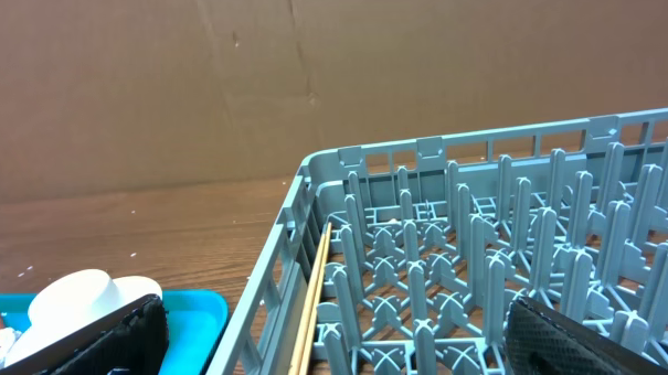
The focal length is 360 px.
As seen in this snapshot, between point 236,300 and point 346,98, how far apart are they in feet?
1.168

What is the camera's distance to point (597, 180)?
0.398m

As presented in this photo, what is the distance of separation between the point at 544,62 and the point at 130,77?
2.206 ft

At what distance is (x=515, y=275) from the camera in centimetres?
34.3

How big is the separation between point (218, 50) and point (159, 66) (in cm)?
11.2

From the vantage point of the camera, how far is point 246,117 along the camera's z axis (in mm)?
623

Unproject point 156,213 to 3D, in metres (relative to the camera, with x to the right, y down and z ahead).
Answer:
(-0.306, 0.045, 0.617)

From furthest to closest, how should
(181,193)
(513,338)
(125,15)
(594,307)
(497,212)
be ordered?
(181,193) → (125,15) → (497,212) → (594,307) → (513,338)

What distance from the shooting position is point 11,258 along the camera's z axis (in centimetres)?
55.7

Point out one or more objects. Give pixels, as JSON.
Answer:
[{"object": "pale wooden stick", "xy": [316, 296]}]

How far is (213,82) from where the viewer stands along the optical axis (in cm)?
60.2

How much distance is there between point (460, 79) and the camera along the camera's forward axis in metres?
0.548

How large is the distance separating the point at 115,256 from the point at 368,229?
0.364 meters

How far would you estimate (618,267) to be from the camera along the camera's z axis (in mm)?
302

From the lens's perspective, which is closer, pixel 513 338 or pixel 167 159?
pixel 513 338

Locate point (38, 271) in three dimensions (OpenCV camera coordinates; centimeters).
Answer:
(-42.2, 12.0, 50.9)

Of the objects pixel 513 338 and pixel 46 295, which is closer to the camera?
pixel 513 338

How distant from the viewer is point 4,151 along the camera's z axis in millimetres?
731
